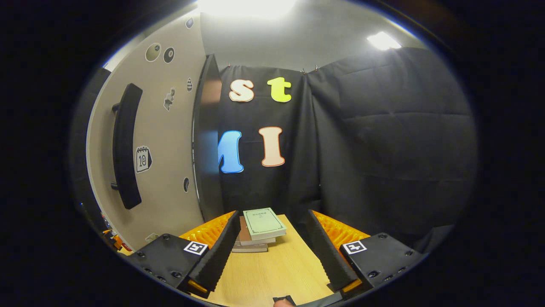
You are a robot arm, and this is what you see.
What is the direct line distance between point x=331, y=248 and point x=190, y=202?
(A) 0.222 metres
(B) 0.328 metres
(B)
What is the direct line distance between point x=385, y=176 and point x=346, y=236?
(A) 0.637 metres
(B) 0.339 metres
(A)
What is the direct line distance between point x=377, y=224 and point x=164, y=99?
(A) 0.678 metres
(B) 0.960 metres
(B)
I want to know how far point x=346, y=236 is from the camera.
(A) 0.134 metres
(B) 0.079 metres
(B)
